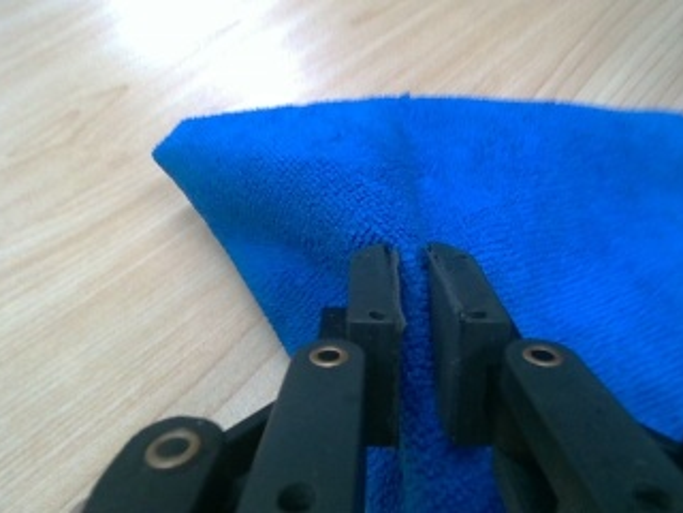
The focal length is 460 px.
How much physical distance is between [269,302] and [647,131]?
0.150 metres

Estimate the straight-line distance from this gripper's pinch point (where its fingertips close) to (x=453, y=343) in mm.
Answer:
34

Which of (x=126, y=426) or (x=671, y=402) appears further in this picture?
(x=126, y=426)

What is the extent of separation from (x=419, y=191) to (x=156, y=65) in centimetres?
16.9

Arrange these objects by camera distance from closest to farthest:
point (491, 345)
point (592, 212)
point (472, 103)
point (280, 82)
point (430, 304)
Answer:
point (491, 345) < point (430, 304) < point (592, 212) < point (472, 103) < point (280, 82)

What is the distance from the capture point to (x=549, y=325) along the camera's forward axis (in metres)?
0.117

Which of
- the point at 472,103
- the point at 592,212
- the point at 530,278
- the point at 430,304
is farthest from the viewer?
the point at 472,103

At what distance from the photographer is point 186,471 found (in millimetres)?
54

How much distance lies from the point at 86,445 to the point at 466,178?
14.4 centimetres

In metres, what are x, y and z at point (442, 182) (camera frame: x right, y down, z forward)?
(0.034, -0.025, 0.155)

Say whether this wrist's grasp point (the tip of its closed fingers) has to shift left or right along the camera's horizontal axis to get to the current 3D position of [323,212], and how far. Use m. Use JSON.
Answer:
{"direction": "left", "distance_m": 0.019}

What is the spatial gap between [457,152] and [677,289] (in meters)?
0.080

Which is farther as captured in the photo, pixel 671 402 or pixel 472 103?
pixel 472 103

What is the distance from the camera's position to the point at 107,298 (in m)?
0.164

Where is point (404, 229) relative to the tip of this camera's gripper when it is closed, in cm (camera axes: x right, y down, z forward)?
(0.2, -1.4, 0.5)

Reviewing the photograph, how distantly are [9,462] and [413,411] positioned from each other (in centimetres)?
12.2

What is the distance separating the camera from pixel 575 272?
0.441 feet

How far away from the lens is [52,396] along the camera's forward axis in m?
0.146

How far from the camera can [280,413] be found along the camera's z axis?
59 mm

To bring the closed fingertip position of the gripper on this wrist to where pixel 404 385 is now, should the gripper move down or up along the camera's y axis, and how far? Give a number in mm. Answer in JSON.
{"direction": "down", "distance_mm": 19}

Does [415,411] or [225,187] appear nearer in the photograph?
[415,411]

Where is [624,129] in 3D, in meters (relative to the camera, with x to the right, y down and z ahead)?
(0.106, -0.047, 0.167)

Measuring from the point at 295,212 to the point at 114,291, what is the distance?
0.080m

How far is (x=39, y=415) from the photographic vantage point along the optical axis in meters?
0.143

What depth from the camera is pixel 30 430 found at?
0.141 m

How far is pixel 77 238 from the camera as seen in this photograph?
18.0 cm

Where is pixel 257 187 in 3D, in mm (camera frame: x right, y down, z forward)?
(-24, -20, 135)
